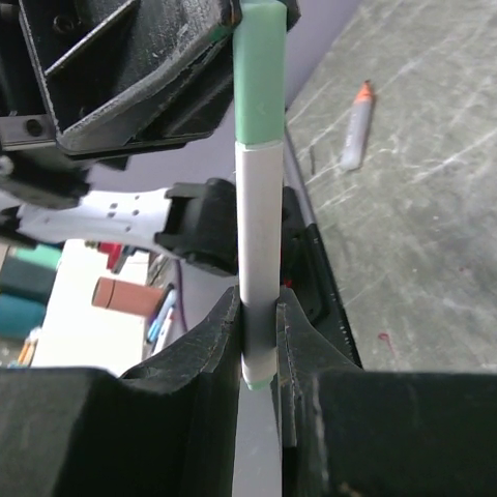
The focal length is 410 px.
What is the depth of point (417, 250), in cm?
32.5
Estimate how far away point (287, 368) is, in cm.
7.7
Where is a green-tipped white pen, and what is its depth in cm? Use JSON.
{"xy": [259, 38], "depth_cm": 8.9}
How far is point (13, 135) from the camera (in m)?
0.13
